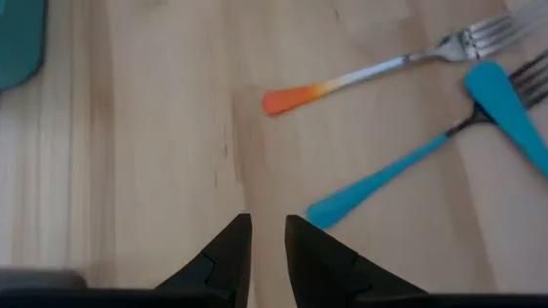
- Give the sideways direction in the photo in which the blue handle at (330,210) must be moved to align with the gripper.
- left
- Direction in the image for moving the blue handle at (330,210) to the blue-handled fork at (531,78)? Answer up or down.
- up
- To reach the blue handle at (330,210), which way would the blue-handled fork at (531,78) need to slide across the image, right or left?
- left
